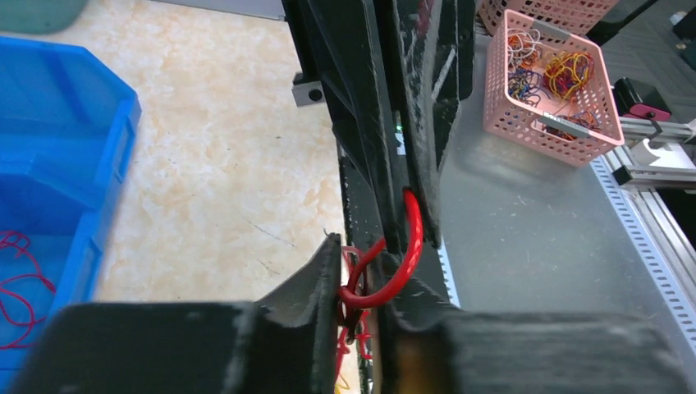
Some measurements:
The pink basket at 515,121: which way does the blue bin at 68,104 have to move to get there, right or left? Right.
Can you confirm whether the pink basket at 515,121 is narrower than 20 in? True or false? True.
